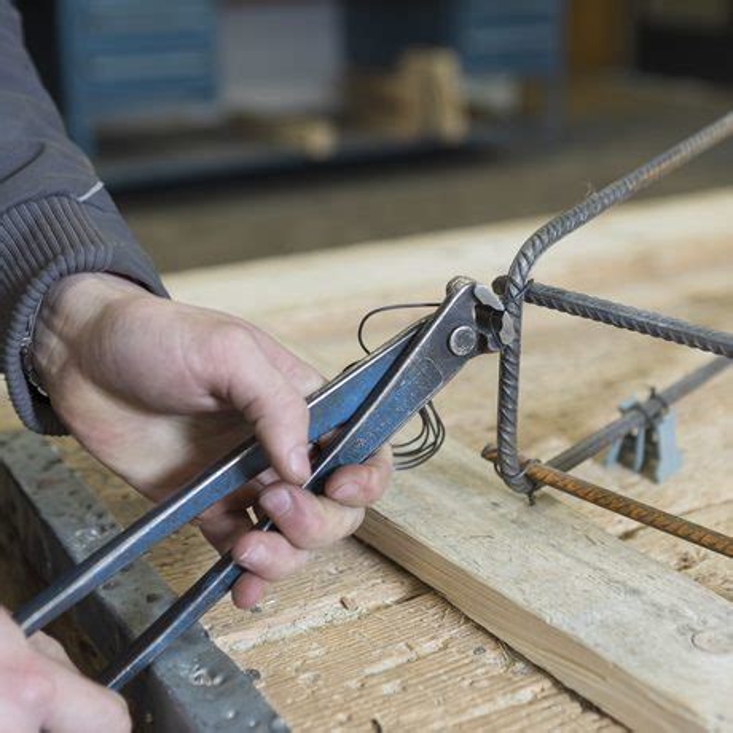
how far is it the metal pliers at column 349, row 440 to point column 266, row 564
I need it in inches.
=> 2 inches
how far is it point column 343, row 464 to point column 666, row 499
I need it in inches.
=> 8 inches
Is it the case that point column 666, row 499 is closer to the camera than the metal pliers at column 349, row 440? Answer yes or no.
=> No
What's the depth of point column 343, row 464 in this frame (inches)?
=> 28 inches
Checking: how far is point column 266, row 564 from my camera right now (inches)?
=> 27 inches
